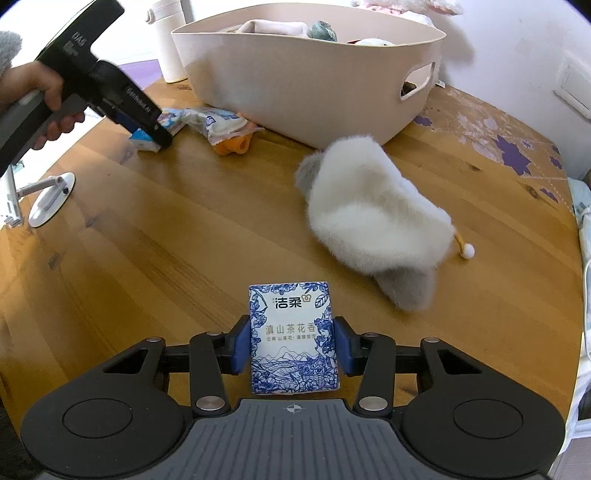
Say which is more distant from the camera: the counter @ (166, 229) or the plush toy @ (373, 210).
the counter
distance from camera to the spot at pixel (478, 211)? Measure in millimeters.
around 216 millimetres
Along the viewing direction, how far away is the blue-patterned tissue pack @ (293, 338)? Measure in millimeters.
around 121 millimetres
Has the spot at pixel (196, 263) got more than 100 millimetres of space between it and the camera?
yes
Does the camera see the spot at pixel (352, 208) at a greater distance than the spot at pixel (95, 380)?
yes
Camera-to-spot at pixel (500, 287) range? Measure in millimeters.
around 176 millimetres
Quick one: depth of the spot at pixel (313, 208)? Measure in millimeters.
around 186 millimetres
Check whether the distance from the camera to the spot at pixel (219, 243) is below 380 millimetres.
yes
